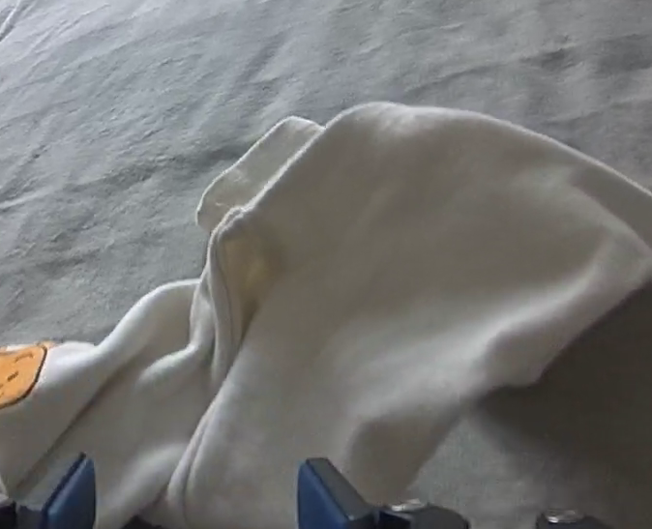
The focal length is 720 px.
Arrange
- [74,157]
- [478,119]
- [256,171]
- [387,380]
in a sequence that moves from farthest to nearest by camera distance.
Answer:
[74,157]
[256,171]
[478,119]
[387,380]

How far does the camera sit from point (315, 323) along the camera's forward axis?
22.9cm

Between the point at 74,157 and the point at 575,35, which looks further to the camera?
the point at 74,157

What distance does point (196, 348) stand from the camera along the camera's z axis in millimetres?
239

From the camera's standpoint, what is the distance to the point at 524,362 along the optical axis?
198mm

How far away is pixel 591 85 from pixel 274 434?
248 mm

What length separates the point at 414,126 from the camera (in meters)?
0.236

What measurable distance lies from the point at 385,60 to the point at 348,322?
0.770 ft

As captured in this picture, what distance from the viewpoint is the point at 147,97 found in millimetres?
464

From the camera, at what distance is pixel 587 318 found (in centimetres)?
20.3

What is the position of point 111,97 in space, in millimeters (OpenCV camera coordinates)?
(-148, -120, 484)

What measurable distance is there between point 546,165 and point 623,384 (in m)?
0.079

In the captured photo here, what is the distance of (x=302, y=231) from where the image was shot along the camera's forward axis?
24.2 cm

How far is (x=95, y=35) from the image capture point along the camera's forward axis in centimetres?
57.2

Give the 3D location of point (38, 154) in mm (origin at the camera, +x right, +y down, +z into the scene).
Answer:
(-190, -76, 452)

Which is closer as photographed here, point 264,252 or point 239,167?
point 264,252

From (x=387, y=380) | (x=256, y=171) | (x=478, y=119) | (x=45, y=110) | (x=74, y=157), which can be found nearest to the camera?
(x=387, y=380)

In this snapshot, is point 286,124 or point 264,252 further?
point 286,124

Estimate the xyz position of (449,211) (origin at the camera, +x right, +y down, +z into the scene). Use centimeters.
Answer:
(4.0, -1.7, 22.8)

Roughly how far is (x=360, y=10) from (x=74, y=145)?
0.695 feet

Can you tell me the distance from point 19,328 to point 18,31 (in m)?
0.450

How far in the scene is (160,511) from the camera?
0.210 metres

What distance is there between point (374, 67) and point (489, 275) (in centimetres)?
22.9
